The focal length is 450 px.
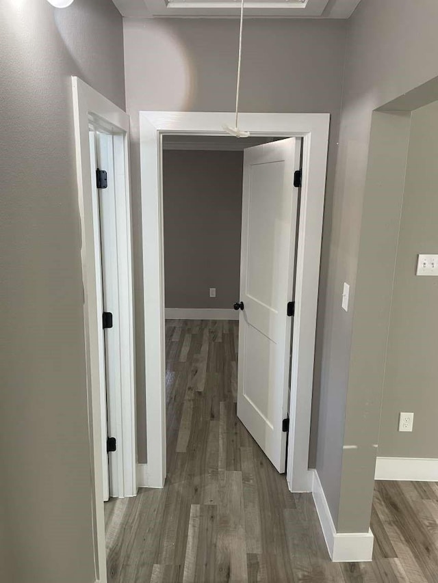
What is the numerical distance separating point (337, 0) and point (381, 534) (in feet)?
8.54

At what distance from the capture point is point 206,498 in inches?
103

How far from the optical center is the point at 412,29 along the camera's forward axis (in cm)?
139

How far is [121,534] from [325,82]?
253cm

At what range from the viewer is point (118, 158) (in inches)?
87.2

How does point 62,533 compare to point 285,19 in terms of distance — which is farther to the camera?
point 285,19

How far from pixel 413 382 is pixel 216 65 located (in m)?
2.07

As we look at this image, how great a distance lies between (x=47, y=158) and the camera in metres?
1.28

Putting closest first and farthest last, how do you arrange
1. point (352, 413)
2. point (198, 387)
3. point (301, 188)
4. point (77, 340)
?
point (77, 340), point (352, 413), point (301, 188), point (198, 387)

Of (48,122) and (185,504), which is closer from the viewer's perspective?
(48,122)

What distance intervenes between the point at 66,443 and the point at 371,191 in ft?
4.95

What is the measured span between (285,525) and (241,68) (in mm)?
2384

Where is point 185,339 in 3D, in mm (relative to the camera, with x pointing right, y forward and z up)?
(-390, 5254, -563)

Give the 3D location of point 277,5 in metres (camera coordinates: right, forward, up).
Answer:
(0.26, 2.01, 1.29)

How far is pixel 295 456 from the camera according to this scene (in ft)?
8.68

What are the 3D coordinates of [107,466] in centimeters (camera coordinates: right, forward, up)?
(-64, 256, -100)

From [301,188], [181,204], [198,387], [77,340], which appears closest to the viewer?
[77,340]

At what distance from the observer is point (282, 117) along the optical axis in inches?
88.4

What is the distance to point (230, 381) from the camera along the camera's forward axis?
4.20 m

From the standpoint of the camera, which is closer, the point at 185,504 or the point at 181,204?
the point at 185,504

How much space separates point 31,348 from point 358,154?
153 centimetres

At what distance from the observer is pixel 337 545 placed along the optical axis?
218 centimetres

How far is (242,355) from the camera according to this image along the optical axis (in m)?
3.38
